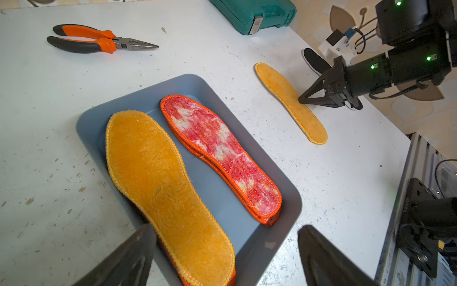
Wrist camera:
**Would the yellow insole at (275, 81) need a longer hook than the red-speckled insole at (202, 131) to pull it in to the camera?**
yes

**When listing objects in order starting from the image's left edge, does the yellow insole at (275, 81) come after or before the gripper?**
after

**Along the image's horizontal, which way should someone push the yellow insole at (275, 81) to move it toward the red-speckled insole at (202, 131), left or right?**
left

